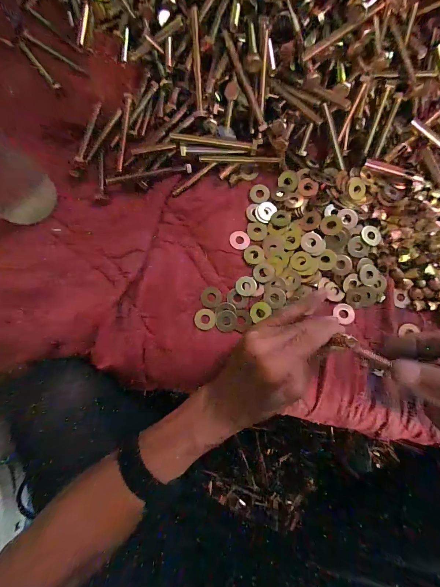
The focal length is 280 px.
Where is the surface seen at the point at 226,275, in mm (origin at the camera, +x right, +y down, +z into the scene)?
(7, -22, 328)

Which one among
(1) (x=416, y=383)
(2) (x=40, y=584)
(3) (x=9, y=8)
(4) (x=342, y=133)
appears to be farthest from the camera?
(3) (x=9, y=8)

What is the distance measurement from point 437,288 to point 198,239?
0.284 metres

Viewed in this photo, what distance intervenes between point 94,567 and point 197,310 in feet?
0.926

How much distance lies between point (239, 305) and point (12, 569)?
0.315 metres

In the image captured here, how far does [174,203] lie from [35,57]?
0.952 feet

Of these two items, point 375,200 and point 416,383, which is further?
point 375,200

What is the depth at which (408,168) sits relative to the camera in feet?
1.157

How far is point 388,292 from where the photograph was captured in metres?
0.326

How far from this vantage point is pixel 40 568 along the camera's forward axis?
9.93 inches

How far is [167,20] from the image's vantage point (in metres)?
0.328

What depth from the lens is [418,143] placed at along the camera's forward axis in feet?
1.112

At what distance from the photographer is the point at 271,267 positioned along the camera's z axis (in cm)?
32.6

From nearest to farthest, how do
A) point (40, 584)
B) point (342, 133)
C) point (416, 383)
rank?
point (416, 383), point (40, 584), point (342, 133)

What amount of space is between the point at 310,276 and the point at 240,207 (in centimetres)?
12.2

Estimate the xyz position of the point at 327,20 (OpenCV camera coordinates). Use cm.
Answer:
(11.2, -28.4, 28.6)

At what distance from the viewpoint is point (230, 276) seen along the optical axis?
328 mm

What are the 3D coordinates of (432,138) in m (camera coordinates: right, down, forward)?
(0.259, -0.189, 0.335)

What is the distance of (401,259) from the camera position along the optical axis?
0.321 metres

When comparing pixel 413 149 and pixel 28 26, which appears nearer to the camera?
pixel 413 149

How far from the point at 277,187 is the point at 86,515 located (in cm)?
43.1

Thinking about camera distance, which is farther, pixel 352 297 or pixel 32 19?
pixel 32 19

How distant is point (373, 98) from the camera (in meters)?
0.324
